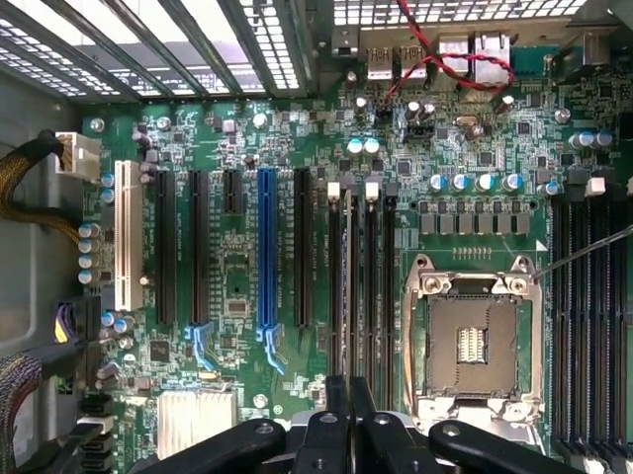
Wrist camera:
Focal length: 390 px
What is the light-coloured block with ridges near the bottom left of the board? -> A metal heatsink
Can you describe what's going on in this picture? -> A view from above shows the inside of a computer case with a green circuit board full of slots, chips and connectors. A black gripper reaches in from the bottom edge, and bundles of cables run along the left side. Light comes through the vents and slats of the metal case at the top.
How far off is the surface at [73, 185] from whoever took this picture? A rough figure will do. -> 0.23 m
0.29 m: is the bare processor socket @ [473, 341] farther than that from the camera? -> No
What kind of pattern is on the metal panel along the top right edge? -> Rows of small punched holes
depth of the surface at [560, 427]
A rough figure will do. -> 0.22 m
